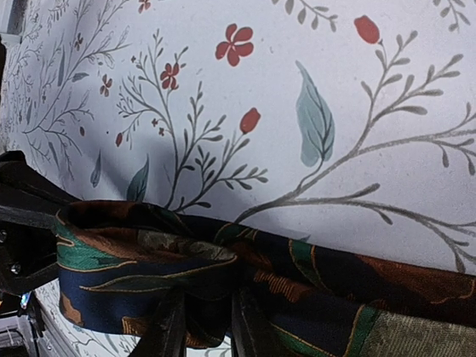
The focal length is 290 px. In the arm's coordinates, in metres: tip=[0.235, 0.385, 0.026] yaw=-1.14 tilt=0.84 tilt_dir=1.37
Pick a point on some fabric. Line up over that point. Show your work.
Fabric: at (331, 302)
Spot straight below the gripper: (234, 285)
Error right in the picture ≈ 0.042 m
Error up in the picture ≈ 0.008 m (measured in the arm's xy plane; from this camera angle, the point appears below the landing spot)
Picture right, in the arm's axes = (cos(yaw), sin(yaw)) = (cos(-1.14), sin(-1.14)) = (0.418, -0.909)
Picture up, in the arm's axes = (-sin(yaw), cos(yaw)) = (0.909, 0.418)
Move = error right × picture right + error up × picture up = 0.042 × (0.418, -0.909) + 0.008 × (0.909, 0.418) = (0.025, -0.035) m
Goal = tip + move = (0.235, 0.385) + (0.025, -0.035) = (0.260, 0.350) m
Length of the move = √(0.025² + (-0.035)²) = 0.043 m
Already lined up (within 0.02 m)? 0.043 ≥ 0.02, so no
